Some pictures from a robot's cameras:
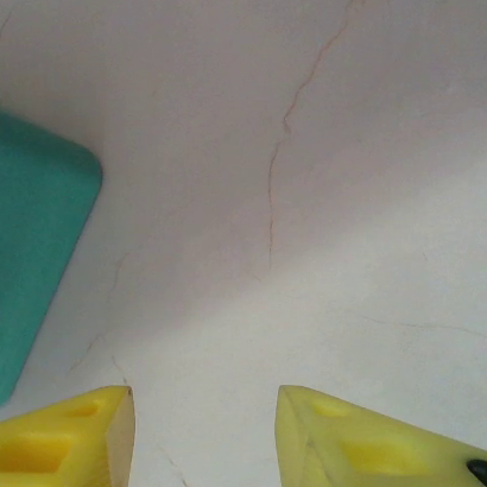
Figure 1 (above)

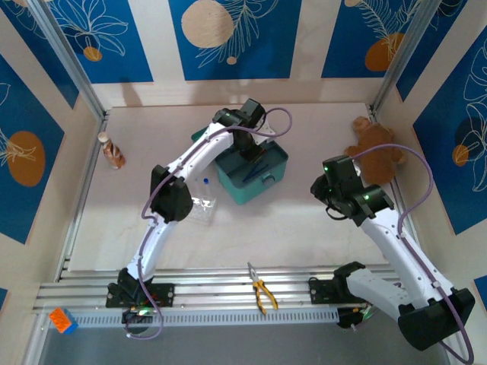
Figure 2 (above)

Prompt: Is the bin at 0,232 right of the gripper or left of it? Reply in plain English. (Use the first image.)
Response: Should be left.

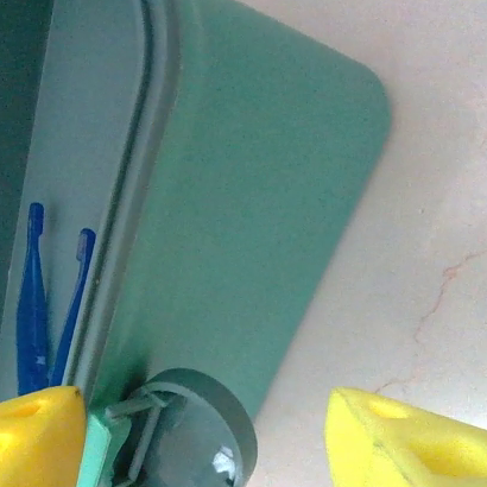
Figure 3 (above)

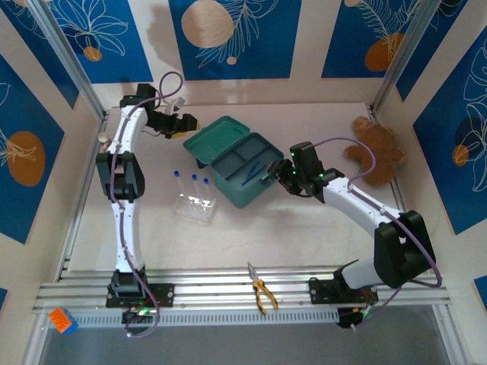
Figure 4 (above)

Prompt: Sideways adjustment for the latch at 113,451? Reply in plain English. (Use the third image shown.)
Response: Close to 22 mm to the left.

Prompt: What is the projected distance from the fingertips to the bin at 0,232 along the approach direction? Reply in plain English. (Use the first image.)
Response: Approximately 160 mm.

